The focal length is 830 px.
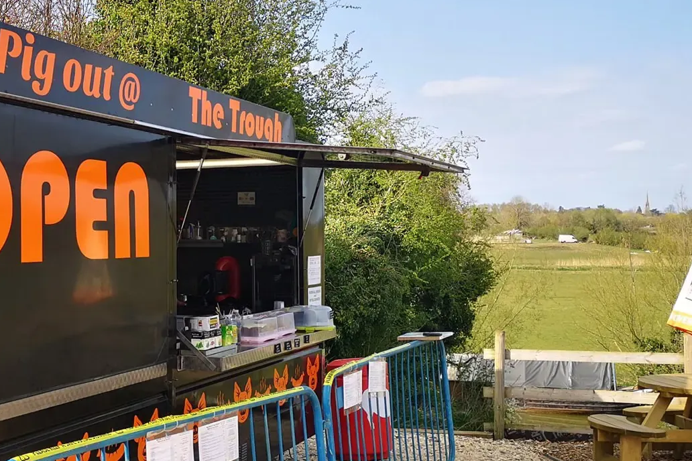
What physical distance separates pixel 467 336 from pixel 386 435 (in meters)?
7.98

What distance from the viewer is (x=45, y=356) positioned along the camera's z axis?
12.2ft

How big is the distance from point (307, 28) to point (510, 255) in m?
5.66

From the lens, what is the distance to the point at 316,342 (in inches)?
272

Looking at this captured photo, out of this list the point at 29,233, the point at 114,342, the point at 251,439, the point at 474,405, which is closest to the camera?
the point at 29,233

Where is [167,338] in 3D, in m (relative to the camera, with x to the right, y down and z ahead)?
(-1.06, 0.64, 4.86)

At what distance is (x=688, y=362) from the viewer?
9.47 m

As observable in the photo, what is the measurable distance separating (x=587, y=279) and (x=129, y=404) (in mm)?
13349

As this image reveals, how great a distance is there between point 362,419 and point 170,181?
3198 millimetres

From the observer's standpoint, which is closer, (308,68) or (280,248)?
(280,248)

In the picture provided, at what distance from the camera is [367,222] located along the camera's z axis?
12.5m

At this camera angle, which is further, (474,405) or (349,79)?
(349,79)

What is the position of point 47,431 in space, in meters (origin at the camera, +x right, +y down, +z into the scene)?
(-1.40, 0.94, 3.74)

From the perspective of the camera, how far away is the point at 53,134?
3855mm

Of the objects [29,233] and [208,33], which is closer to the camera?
[29,233]

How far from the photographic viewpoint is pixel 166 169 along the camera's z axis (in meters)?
4.91

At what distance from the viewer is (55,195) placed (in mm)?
3824

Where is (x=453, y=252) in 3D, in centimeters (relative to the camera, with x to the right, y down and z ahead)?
(172, 36, 1374)

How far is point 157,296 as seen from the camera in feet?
15.6

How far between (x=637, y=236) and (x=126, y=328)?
13600 mm

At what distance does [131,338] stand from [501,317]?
12141 millimetres

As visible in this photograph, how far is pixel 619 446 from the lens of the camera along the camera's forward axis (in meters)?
7.88

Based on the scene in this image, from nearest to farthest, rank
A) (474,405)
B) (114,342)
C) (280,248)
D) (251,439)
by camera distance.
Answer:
(114,342) → (251,439) → (280,248) → (474,405)
